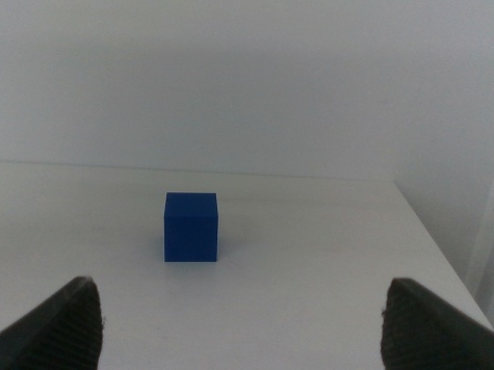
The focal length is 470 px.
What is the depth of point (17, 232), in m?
0.50
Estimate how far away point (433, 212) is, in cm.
67.1
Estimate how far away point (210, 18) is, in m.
0.58
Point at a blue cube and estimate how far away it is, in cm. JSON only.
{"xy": [191, 208], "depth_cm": 44.5}
